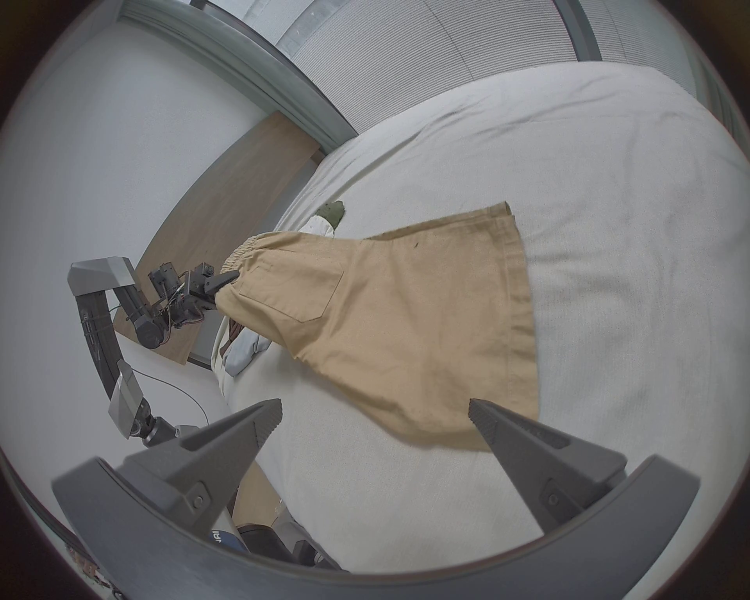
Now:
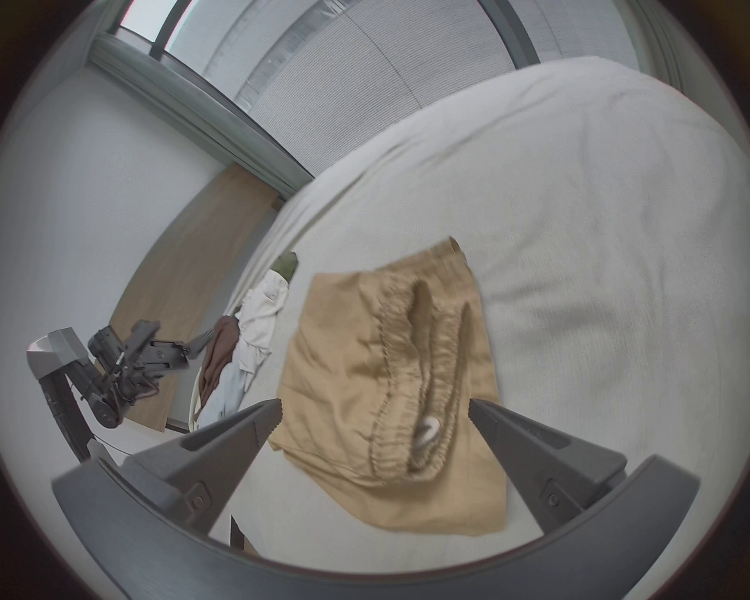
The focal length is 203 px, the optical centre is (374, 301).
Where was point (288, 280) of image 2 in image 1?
[334, 226]
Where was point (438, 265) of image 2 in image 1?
[490, 223]
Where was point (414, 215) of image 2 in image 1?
[469, 179]
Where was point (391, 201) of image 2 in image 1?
[446, 164]
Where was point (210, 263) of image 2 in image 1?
[248, 207]
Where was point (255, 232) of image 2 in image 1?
[293, 182]
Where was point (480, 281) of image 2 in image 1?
[525, 243]
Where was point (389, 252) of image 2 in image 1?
[443, 209]
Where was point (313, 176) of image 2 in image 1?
[357, 132]
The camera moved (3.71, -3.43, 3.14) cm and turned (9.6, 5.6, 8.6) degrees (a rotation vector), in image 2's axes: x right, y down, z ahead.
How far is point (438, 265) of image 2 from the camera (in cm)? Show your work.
Same point in image 1: (490, 223)
Lens distortion: too large to triangulate
Depth ≈ 20.1 cm
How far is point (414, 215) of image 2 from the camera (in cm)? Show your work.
Same point in image 1: (469, 179)
Lens distortion: too large to triangulate
Depth ≈ 29.4 cm
